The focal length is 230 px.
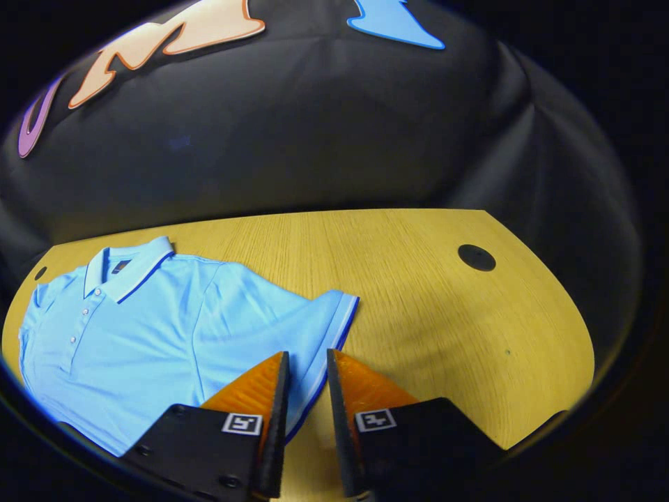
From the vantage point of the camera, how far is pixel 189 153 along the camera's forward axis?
0.248 m

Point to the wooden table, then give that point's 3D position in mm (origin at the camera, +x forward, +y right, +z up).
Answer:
[420,279], at (230, 95, -34)

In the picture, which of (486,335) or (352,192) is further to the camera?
(352,192)

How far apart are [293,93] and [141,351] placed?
38.0cm

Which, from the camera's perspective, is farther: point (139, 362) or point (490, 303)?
point (490, 303)

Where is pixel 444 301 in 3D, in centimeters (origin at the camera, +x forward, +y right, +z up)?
(20.1, 11.3, -5.6)

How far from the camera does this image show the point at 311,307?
185 mm

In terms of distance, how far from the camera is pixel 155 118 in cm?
18.5

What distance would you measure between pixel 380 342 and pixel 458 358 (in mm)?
72

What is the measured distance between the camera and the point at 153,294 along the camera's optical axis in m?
0.179

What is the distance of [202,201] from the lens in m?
0.310

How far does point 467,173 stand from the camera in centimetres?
36.6

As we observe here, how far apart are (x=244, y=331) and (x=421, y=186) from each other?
381 mm

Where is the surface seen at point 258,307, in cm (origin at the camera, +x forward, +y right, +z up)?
(18.7, -6.8, -5.8)

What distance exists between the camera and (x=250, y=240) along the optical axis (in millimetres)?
285

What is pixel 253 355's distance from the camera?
14.4cm

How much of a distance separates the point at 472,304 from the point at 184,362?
0.906 feet

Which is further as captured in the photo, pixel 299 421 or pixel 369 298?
pixel 369 298
